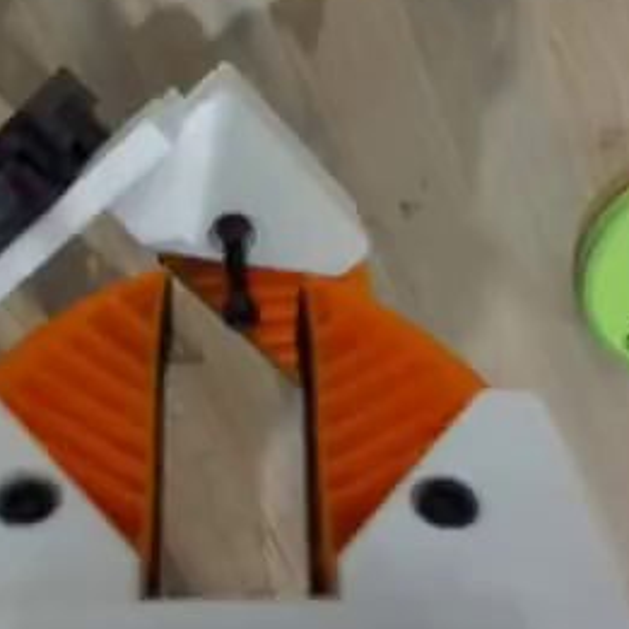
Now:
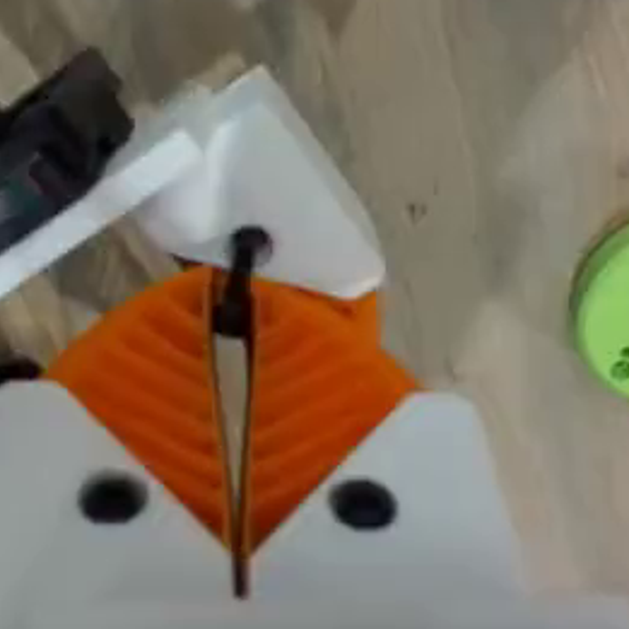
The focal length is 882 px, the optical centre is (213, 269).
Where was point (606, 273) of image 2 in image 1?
[604, 244]
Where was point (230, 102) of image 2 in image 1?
[198, 98]
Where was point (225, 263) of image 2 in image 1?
[214, 256]
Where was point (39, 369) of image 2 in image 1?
hidden
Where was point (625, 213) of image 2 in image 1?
[615, 184]
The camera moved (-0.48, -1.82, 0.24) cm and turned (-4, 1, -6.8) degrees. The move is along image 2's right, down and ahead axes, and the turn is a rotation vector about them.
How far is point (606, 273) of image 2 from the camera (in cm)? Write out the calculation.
In image 1: (604, 244)
Lens distortion: small
With the camera's turn undone = (604, 244) rotated by (4, -1, 6.8) degrees = (591, 228)
Disparity in y = 228 - 273 = -45 px
Pixels from centre = 228 - 269 = -41 px
Depth = (focal length · move down - pixels from centre · move ahead) / disparity = (882 · (-1.82) - (-41) · 0.24) / (-45) = (-1605.24 - (-9.84)) / (-45) = -1595.4 / (-45) = 35.5 cm
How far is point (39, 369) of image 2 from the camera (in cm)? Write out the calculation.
In image 1: hidden, so can't triangulate
Estimated depth ≈ 44.4 cm
